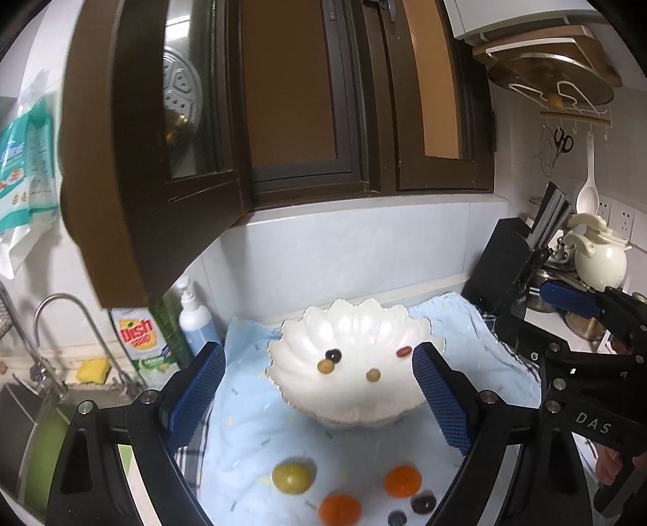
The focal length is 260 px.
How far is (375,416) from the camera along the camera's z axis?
30.6 cm

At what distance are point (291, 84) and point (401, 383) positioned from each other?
63.6cm

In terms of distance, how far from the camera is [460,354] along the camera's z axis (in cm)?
40.9

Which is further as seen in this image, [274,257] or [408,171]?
[408,171]

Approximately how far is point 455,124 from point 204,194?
2.034ft

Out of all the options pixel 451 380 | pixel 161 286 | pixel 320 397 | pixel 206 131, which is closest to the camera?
pixel 451 380

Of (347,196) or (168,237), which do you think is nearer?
(168,237)

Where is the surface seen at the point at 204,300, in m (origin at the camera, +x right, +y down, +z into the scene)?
(-0.222, 0.068, 0.438)

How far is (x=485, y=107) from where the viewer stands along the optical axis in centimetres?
51.5

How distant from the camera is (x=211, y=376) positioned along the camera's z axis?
0.092 meters

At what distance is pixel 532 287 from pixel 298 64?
0.763 m

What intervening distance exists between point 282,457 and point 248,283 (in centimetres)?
30.1

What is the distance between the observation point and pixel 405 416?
0.310m

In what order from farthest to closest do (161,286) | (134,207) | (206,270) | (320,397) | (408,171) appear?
(408,171) > (206,270) > (320,397) > (161,286) > (134,207)

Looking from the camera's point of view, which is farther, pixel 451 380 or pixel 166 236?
pixel 166 236

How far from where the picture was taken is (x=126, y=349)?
302 mm

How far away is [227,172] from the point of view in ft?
1.044

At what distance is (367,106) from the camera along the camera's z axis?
1.603 feet

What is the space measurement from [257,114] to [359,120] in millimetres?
231

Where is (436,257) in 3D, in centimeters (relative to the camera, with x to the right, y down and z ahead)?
(26.4, -1.5, 55.5)

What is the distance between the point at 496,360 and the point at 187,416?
50.2cm

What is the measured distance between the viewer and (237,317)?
0.470 meters

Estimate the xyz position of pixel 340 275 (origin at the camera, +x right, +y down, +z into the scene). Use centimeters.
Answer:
(3.3, 2.5, 50.0)
